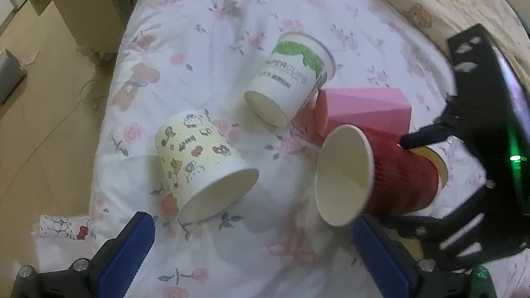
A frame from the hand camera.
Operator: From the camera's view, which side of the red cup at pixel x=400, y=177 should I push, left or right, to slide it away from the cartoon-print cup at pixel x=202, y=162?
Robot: left
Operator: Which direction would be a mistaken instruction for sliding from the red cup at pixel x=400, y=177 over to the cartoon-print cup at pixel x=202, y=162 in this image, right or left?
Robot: right
